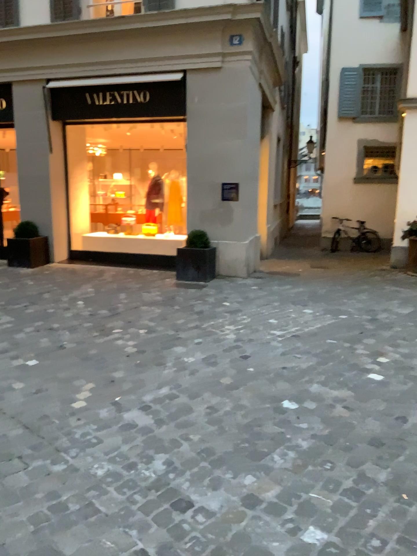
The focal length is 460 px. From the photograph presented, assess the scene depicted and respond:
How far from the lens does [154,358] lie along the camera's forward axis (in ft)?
12.2

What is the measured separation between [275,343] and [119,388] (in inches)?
60.6

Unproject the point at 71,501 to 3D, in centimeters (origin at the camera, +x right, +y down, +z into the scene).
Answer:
(-59, 100, 201)

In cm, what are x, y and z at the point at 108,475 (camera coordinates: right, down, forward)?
(-47, 96, 219)

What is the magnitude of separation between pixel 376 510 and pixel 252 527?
541 millimetres

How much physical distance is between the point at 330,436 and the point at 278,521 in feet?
2.46

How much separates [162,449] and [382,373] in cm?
182

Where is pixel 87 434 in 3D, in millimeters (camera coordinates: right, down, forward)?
(-666, 897, 2562)

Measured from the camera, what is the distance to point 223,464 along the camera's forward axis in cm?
228

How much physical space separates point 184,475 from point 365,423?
1129 mm

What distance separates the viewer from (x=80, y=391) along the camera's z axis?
3.11m

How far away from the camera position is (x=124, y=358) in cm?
371

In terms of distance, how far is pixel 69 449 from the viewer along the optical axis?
2.42 metres

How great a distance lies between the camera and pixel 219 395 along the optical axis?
3053mm

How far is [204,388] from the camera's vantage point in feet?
10.4

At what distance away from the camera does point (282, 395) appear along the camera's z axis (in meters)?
3.05

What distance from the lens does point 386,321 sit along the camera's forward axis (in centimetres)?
486
